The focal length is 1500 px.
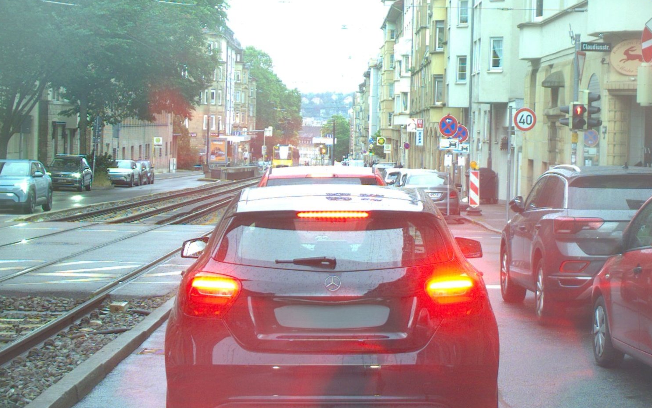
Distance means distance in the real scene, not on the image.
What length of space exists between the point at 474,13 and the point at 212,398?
66236 millimetres

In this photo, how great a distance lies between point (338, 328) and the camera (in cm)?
755

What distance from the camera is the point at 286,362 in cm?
764

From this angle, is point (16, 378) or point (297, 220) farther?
point (16, 378)

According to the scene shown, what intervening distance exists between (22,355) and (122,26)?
152 feet

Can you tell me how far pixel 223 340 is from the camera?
25.1 feet

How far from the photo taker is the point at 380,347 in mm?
7561

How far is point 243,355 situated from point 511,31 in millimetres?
50373

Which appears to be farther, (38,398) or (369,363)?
(38,398)

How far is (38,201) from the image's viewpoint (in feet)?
143

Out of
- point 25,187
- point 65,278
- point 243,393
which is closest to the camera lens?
point 243,393

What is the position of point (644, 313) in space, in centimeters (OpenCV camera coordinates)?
(221, 75, 1041)

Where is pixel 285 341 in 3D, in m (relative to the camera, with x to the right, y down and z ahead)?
(-0.20, 0.69, 7.59)

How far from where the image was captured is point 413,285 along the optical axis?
760cm

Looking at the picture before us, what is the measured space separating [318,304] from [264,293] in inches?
11.1

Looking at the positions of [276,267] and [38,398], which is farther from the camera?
[38,398]

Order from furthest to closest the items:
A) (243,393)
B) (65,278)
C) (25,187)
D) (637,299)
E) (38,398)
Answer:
(25,187), (65,278), (637,299), (38,398), (243,393)

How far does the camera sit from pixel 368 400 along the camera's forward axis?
7.51 meters

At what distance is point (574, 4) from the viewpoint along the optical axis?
44535 millimetres

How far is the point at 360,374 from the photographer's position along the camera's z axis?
7.56 m

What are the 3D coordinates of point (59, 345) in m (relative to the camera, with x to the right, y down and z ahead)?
(-2.35, 1.24, 13.37)

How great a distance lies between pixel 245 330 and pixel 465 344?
3.66ft

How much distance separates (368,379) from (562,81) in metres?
35.9
